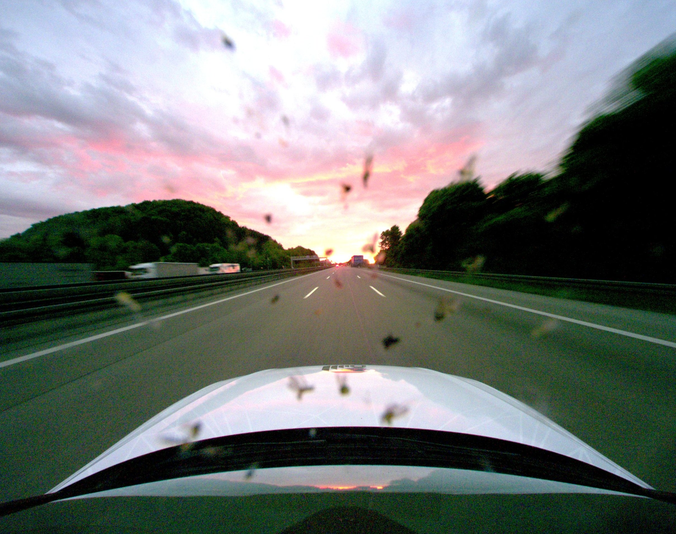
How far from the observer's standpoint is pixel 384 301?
1154cm

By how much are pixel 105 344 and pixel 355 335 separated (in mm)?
5418

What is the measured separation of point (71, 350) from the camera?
556 cm

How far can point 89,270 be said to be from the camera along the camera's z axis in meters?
35.3

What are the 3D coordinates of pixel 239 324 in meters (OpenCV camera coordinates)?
(-2.74, 1.58, 7.60)

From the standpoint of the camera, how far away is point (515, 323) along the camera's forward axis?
6700mm

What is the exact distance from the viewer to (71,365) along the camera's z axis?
460 cm

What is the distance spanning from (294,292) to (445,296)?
28.1 feet

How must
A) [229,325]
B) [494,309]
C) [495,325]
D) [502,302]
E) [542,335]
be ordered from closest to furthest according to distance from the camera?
[542,335] < [495,325] < [229,325] < [494,309] < [502,302]

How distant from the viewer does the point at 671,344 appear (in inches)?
185

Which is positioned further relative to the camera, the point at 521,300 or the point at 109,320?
the point at 521,300

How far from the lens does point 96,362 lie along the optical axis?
4.73m

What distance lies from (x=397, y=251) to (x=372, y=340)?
63.2 m

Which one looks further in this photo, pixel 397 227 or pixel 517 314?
pixel 397 227

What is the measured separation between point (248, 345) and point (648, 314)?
10.3 meters

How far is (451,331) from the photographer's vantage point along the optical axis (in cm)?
610

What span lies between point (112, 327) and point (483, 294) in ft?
46.1

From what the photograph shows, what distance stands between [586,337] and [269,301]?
1096 cm

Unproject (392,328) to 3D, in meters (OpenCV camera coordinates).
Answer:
(1.32, 1.47, 6.55)

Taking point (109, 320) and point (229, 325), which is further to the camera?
point (109, 320)

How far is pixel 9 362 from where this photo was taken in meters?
4.94

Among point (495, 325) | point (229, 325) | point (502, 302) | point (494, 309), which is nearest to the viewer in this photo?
point (495, 325)

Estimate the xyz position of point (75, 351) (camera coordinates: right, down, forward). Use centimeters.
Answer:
(-520, 166, 545)
